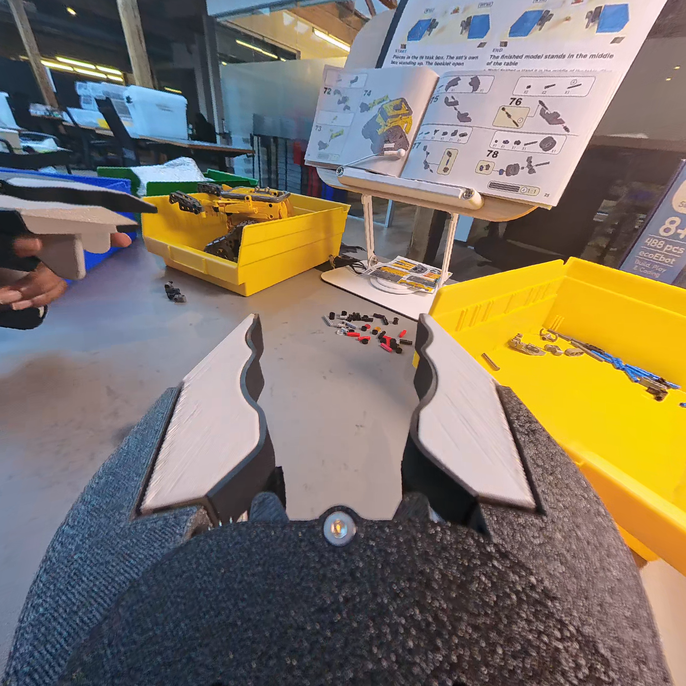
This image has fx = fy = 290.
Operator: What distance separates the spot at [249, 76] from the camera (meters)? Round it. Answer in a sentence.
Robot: From the lens, the spot at [249, 76] is about 4.76 m away.
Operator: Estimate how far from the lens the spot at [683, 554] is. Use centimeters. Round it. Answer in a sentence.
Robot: From the viewpoint of this photo, the spot at [683, 554] is 15 cm away.
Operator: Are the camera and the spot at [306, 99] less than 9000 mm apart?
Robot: yes
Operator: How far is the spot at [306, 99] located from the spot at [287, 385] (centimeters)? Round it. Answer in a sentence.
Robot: The actual distance between the spot at [306, 99] and the spot at [287, 385] is close to 553 cm.
